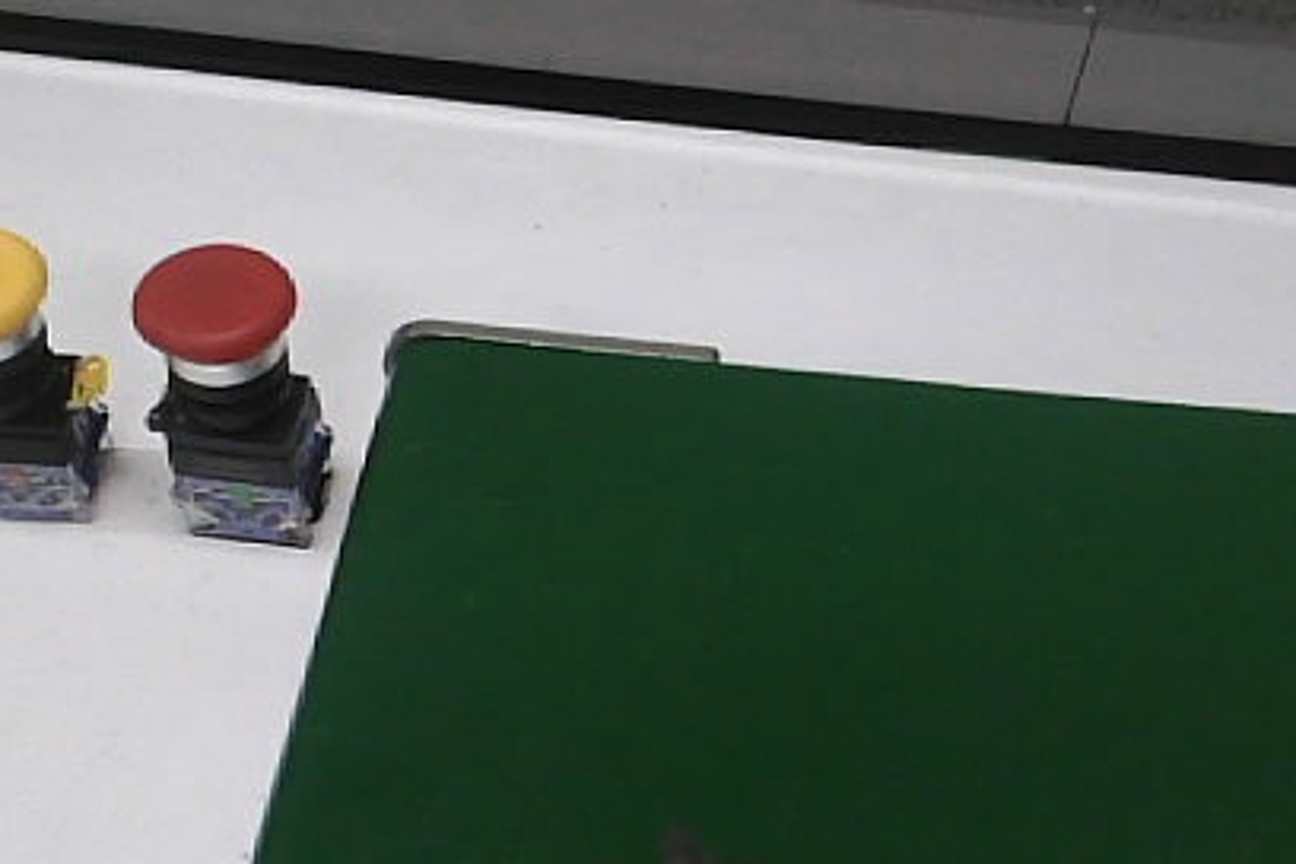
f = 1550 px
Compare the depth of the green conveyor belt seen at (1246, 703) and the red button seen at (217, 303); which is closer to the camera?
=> The green conveyor belt.
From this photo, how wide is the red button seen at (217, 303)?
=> 1.4 in.
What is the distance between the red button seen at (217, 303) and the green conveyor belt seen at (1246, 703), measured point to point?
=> 9.7 in.
